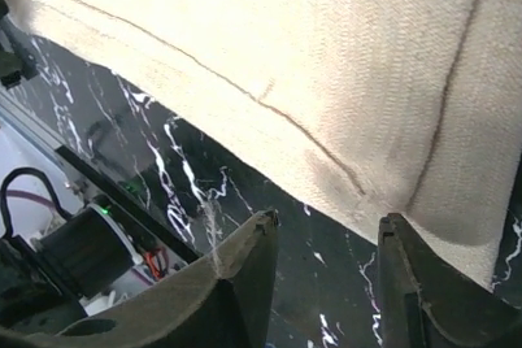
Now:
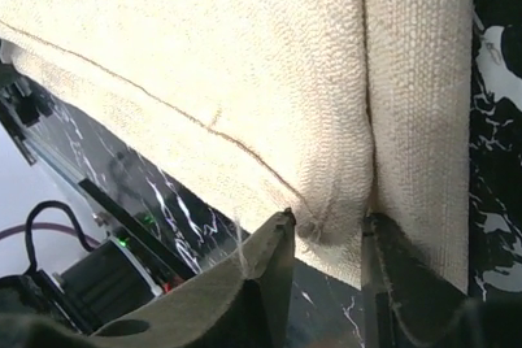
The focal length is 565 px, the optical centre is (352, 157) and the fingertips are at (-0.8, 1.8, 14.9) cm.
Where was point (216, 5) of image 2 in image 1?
out of view
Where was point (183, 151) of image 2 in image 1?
[225, 116]
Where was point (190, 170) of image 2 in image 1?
[230, 132]
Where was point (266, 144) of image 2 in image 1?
[318, 119]
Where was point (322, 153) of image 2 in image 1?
[380, 130]
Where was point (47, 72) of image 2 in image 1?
[76, 35]
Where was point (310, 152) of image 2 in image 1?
[367, 128]
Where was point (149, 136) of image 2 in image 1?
[187, 94]
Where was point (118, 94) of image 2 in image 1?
[162, 60]
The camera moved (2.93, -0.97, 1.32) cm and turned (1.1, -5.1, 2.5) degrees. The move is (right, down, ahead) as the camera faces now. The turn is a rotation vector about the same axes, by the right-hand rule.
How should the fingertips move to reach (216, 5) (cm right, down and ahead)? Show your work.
In image 1: out of view, so can't triangulate
Depth by eye ≈ 13.1 cm
Right of the camera = (x - centre x) · depth / focal length = (216 - 352) · 13.1 / 565 = -3.2 cm
Down from the camera = (y - centre y) · depth / focal length = (5 - 157) · 13.1 / 565 = -3.5 cm
Offset = (right, down, depth) - fingertips = (-3.2, -3.5, 13.1) - (-0.8, 1.8, 14.9) = (-2.4, -5.3, -1.8) cm
Would closing now pinch that exact spot? no
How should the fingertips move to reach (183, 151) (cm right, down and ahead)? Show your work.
In image 1: (225, 116)
Lens distortion: small
Corrected for the turn = (225, 116) rotated by (-1.1, 5.1, -2.5) degrees = (276, 132)
Parallax in x = 276 - 183 = 93 px
Pixels from centre = 276 - 352 = -76 px
Depth = (focal length · move right - pixels from centre · move ahead) / parallax = (565 · 2.93 - (-76) · 1.32) / 93 = (1655.45 - (-100.32)) / 93 = 1755.77 / 93 = 18.9 cm
Right of the camera = (x - centre x) · depth / focal length = (183 - 352) · 18.9 / 565 = -5.7 cm
Down from the camera = (y - centre y) · depth / focal length = (151 - 157) · 18.9 / 565 = -0.2 cm
Offset = (right, down, depth) - fingertips = (-5.7, -0.2, 18.9) - (-0.8, 1.8, 14.9) = (-4.9, -2.0, 4.0) cm
Would closing now pinch that exact spot? no
